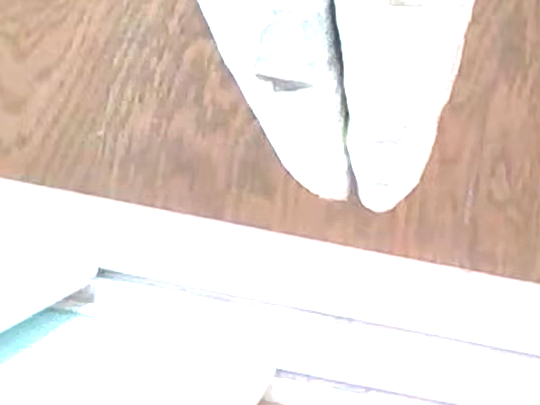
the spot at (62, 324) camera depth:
53.7 cm
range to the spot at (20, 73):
66.6 cm
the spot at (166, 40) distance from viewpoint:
63.8 cm
